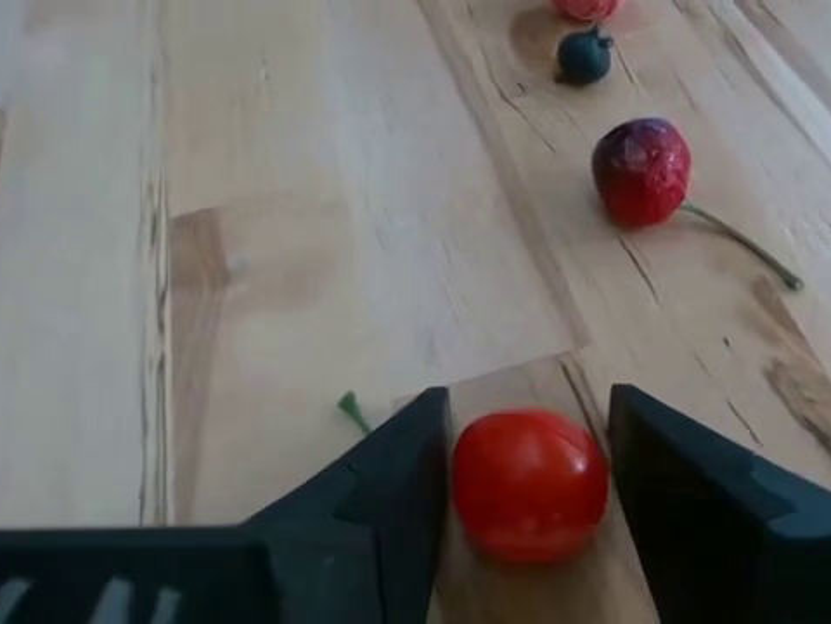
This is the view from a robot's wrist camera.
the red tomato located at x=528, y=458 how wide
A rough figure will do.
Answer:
~1 inch
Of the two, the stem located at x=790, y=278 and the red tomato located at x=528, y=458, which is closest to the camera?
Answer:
the red tomato
